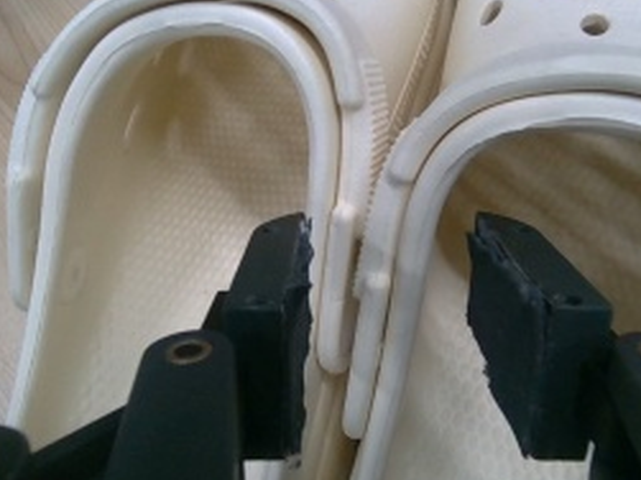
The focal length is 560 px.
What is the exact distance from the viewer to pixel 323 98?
0.359 ft

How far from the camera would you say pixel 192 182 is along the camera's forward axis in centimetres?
20.0

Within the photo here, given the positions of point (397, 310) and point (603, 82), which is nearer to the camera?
point (603, 82)

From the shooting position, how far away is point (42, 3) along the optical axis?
0.266m

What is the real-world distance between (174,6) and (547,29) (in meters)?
0.080

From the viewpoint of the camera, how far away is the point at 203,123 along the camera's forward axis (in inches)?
8.04

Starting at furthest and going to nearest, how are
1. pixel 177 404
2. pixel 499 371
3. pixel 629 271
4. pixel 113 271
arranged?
pixel 113 271 > pixel 629 271 > pixel 499 371 > pixel 177 404

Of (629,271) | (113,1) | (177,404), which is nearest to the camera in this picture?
(177,404)

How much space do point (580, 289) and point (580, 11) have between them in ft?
0.221

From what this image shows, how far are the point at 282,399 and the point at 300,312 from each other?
13mm

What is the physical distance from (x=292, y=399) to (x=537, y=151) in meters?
0.125

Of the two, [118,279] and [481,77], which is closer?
[481,77]

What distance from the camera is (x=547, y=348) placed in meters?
0.073

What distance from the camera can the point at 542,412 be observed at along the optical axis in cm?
7.5

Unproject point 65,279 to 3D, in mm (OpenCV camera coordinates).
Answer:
(-68, 10, 151)

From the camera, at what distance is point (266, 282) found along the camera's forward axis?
0.080 meters

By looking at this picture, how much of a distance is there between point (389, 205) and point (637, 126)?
0.146 feet

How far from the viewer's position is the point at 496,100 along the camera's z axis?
0.080 m

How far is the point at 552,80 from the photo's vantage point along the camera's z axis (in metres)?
0.075

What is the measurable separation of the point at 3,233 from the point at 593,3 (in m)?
0.223

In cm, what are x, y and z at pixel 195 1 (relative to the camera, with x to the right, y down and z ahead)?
(-2.5, -4.9, 11.3)

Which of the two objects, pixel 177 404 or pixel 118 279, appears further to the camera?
pixel 118 279

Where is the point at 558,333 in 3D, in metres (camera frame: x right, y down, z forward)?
(0.031, 0.012, 0.072)
